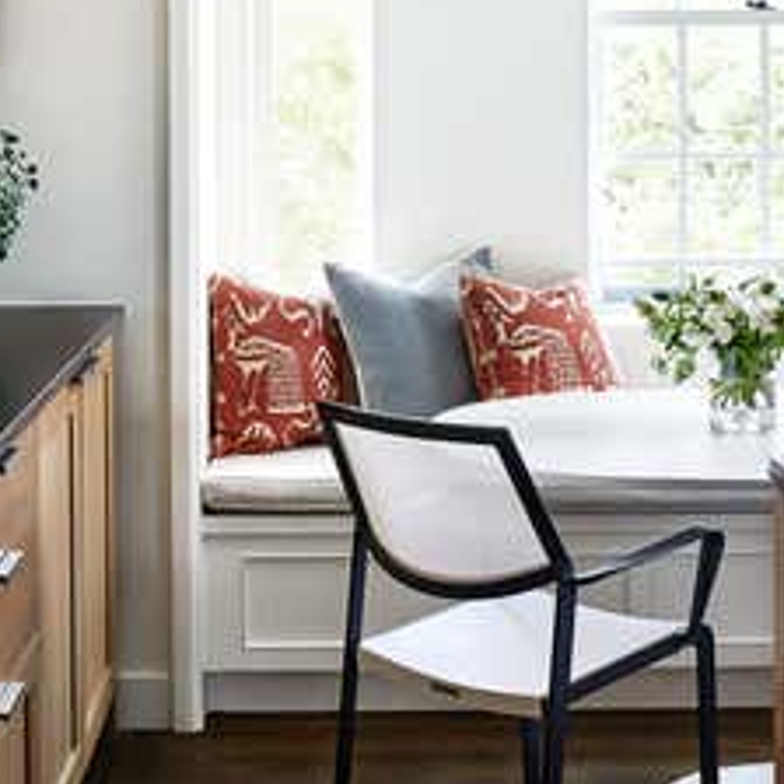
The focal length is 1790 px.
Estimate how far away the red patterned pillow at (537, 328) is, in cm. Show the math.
Endpoints: (464, 337), (604, 337)
True size ≈ 31.9 cm
Size in the image = 604 - 464 = 140 px
Distance = focal length · true size / size in the image = 1790 · 31.9 / 140 = 407.9 cm
